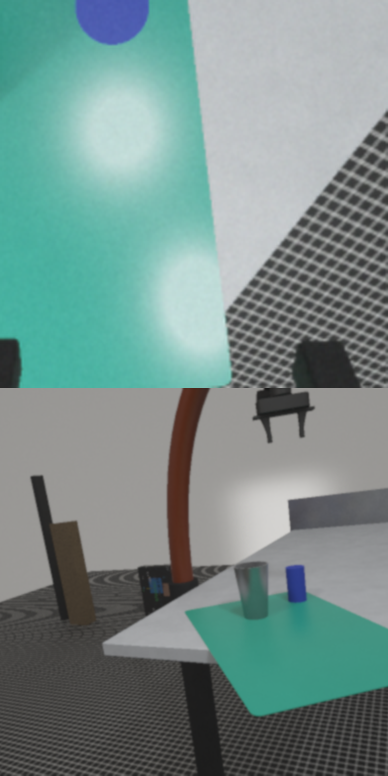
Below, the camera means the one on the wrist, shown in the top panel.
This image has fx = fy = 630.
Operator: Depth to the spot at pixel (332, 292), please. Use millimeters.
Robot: 1647 millimetres
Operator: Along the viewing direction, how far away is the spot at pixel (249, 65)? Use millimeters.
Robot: 476 millimetres
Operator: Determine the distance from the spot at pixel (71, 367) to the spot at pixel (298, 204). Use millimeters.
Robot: 273 millimetres
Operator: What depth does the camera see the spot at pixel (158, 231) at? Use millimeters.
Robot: 540 millimetres
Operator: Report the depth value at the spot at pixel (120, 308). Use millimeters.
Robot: 580 millimetres
